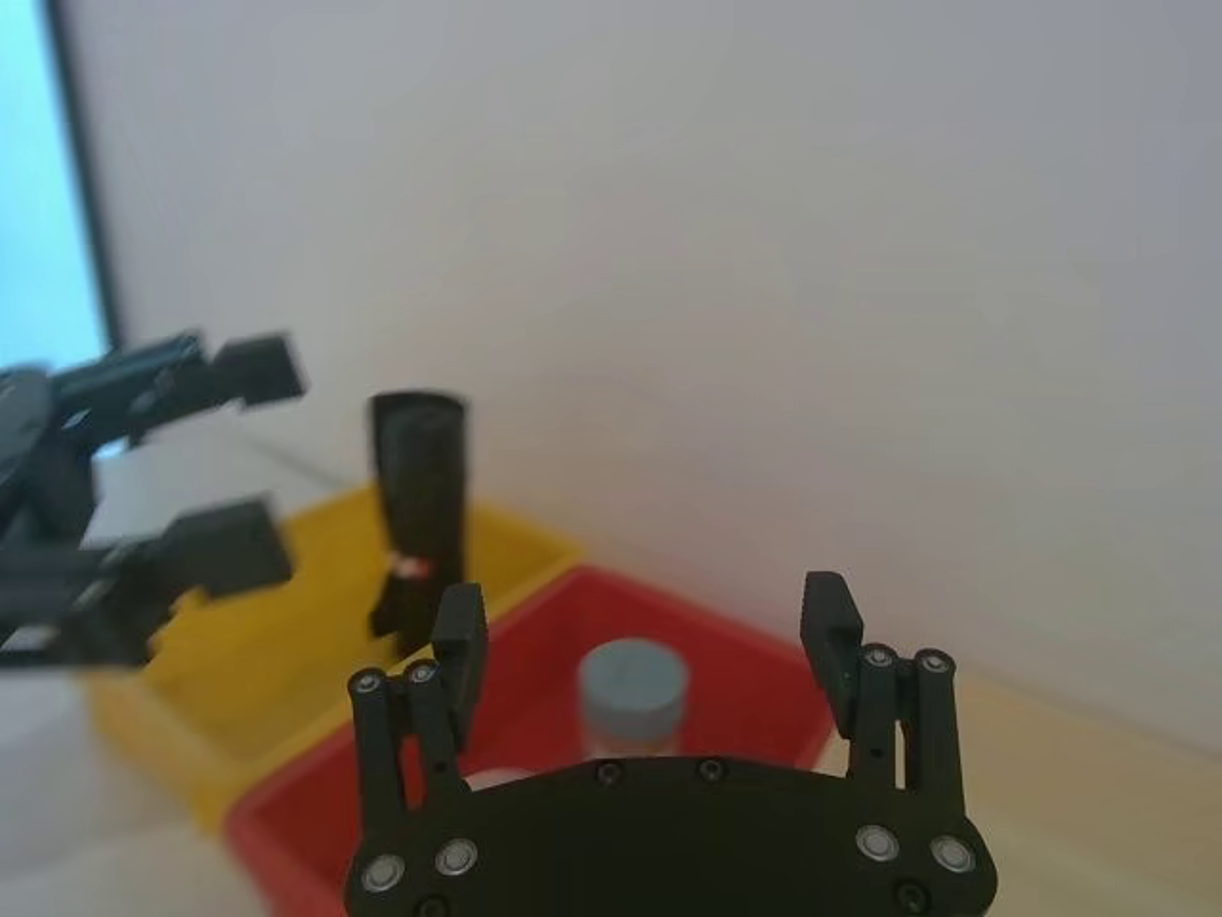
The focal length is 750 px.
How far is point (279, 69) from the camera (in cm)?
55.3
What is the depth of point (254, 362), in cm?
19.2
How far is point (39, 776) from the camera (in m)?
0.368
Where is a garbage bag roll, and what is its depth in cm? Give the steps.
Pixel: (422, 501)
Opposite edges: (384, 524), (464, 524)
Size in the image = 464 - 384 = 80 px
True size ≈ 4.4 cm
Depth = focal length × true size / size in the image = 750 × 4.4 / 80 = 41.3 cm
